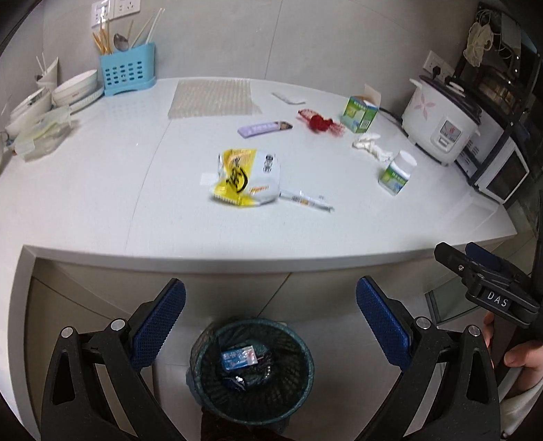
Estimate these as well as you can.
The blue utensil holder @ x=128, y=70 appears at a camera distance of 35.1 cm.
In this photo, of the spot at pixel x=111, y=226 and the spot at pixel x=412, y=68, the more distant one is the spot at pixel x=412, y=68.
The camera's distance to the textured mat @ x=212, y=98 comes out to 39.8 cm.
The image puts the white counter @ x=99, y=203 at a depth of 20.5 cm.
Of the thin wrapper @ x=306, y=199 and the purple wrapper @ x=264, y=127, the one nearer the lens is the thin wrapper.
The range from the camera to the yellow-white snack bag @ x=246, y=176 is 25.9 cm.
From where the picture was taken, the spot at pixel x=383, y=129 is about 49.9 cm away.
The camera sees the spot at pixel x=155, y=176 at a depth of 24.6 cm.
